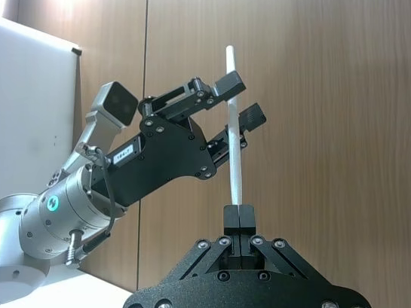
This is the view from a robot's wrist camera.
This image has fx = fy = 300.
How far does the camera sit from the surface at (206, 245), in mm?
149 millimeters
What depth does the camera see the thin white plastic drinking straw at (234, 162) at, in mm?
188 millimeters
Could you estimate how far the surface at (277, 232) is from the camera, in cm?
46.7 centimeters
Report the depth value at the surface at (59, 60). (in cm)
87.2 centimeters
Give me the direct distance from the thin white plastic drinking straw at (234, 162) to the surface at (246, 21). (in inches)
16.8 inches
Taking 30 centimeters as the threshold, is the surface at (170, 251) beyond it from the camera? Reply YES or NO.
YES
